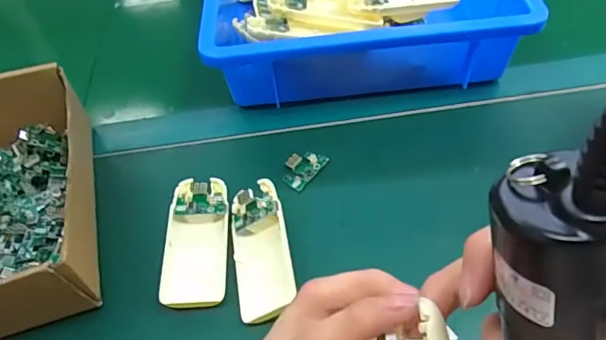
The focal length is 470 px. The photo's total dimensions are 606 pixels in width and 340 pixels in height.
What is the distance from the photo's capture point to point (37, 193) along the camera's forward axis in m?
0.389

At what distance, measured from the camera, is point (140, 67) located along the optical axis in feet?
4.647

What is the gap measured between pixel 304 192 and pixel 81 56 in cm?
111.2

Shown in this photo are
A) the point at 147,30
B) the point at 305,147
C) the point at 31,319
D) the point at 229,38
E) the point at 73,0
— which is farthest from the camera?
the point at 147,30

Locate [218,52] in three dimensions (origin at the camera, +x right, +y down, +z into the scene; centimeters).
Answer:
(-6.9, -9.7, 38.8)

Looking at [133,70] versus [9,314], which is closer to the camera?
[9,314]

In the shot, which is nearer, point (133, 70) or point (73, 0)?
point (73, 0)

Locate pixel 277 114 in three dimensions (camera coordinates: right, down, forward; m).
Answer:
(-0.024, -0.053, 0.455)

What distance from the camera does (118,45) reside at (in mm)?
1318

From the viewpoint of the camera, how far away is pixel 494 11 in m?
0.452

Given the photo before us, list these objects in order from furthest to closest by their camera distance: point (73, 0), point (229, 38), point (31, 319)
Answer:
point (73, 0) → point (229, 38) → point (31, 319)

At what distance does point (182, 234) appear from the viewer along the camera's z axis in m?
0.366

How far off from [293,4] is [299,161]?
0.467 ft

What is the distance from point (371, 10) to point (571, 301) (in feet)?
1.127

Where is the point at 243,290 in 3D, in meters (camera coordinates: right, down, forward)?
(-0.043, 0.087, 0.342)

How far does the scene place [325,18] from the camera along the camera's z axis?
0.423m

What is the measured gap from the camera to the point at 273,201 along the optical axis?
35.3 centimetres

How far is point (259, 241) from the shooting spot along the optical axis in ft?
1.210

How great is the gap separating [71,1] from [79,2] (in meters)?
0.022

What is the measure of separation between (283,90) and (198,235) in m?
0.153

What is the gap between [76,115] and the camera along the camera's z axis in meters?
0.380

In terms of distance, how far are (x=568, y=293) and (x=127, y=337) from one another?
1.216 feet

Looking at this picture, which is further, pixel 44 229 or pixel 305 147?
pixel 305 147
